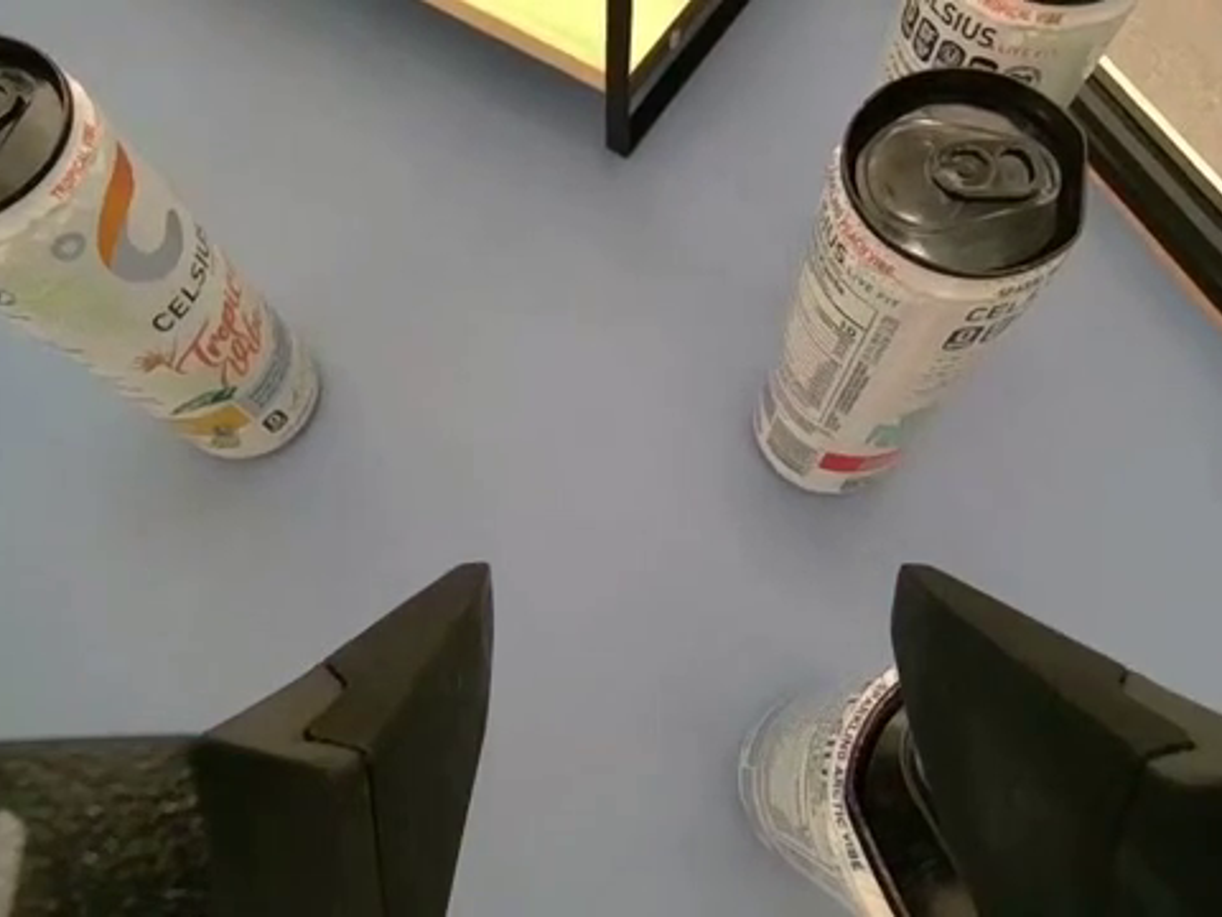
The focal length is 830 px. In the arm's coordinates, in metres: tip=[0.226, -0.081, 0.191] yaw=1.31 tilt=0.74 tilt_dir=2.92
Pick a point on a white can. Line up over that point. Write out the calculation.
White can: at (1032, 39)
Spot straight below the gripper: (677, 721)
Error right in the image ~ 0.087 m
Error up in the image ~ 0.146 m
Image right, in the arm's axes = (cos(yaw), sin(yaw)) = (cos(1.31), sin(1.31)) = (0.258, 0.966)
Image up, in the arm's axes = (-sin(yaw), cos(yaw)) = (-0.966, 0.258)
Move = error right * image right + error up * image up = 0.087 * (0.258, 0.966) + 0.146 * (-0.966, 0.258) = (-0.119, 0.122) m
Target = tip + move = (0.226, -0.081) + (-0.119, 0.122) = (0.107, 0.041) m
Length of the move = sqrt((-0.119)**2 + 0.122**2) = 0.170 m
Lined up before the move (within 0.02 m)? 0.170 >= 0.02, so no
